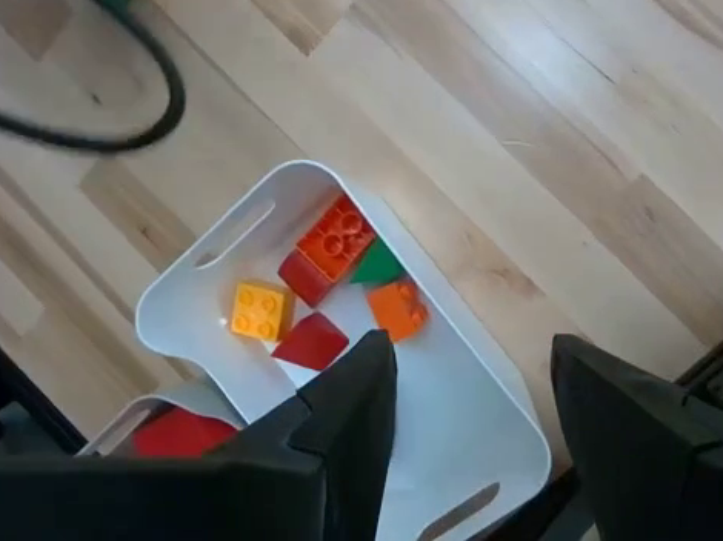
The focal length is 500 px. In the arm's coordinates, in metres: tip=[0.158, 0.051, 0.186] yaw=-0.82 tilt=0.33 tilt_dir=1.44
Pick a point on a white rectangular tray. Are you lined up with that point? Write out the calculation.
White rectangular tray: at (194, 288)
Going straight down, the gripper lands at: (522, 266)
Error right in the picture ≈ -0.184 m
Error up in the picture ≈ -0.012 m
Picture right, in the arm's axes = (cos(yaw), sin(yaw)) = (cos(-0.82), sin(-0.82)) = (0.682, -0.731)
Picture up, in the arm's axes = (-sin(yaw), cos(yaw)) = (0.731, 0.682)
Move = error right × picture right + error up × picture up = -0.184 × (0.682, -0.731) + (-0.012) × (0.731, 0.682) = (-0.134, 0.126) m
Target = tip + move = (0.158, 0.051) + (-0.134, 0.126) = (0.024, 0.177) m
Distance to move = √((-0.134)² + 0.126²) = 0.184 m
Lined up (within 0.02 m)? 0.184 ≥ 0.02, so no
